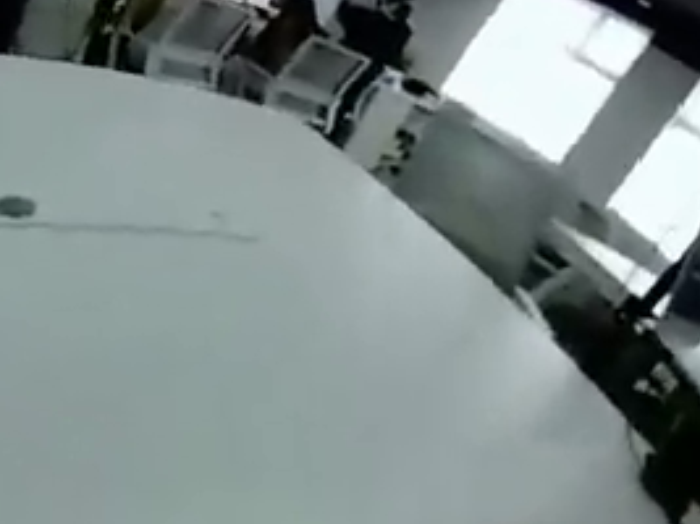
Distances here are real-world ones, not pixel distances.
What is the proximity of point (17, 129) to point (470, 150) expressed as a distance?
1.238 metres

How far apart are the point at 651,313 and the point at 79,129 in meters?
0.959

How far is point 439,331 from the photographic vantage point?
59.8 centimetres

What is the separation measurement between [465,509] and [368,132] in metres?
4.028

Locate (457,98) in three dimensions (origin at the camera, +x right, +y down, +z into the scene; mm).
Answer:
(1066, -1740, 5529)

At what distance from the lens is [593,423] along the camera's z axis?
62.0 centimetres

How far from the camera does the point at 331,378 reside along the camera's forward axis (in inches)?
16.45

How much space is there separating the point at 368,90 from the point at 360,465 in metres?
3.799

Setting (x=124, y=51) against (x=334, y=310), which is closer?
(x=334, y=310)

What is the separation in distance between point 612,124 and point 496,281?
3795mm

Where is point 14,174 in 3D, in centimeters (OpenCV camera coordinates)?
(-31.0, -10.2, 45.2)

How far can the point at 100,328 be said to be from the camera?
0.337m

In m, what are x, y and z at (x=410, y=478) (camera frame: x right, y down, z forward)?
(0.042, 0.148, 0.360)

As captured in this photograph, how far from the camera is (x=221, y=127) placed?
0.882 metres

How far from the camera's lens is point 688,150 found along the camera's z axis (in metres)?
4.091

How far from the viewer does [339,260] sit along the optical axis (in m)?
0.623

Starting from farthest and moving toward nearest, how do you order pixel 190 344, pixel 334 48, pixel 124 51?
pixel 334 48 > pixel 124 51 > pixel 190 344

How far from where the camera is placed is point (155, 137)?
0.694 metres

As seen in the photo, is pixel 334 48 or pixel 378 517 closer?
pixel 378 517

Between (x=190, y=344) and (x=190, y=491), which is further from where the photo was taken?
(x=190, y=344)

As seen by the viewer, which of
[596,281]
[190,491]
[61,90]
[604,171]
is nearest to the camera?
[190,491]

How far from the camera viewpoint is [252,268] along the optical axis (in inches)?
20.07

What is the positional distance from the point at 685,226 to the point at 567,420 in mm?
4323
